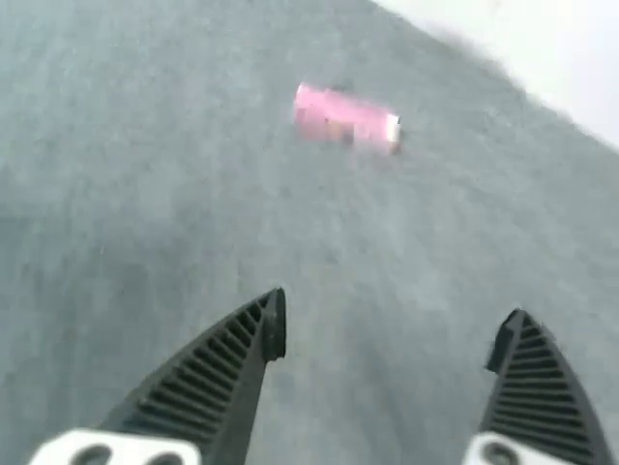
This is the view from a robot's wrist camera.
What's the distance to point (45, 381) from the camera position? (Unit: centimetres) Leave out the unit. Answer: 18.9
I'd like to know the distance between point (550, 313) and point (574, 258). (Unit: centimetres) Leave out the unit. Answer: 3.9
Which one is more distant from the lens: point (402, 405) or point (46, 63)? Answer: point (46, 63)
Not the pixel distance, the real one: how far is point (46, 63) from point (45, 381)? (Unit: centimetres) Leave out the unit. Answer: 17.7
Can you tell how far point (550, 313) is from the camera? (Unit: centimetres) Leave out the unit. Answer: 23.3
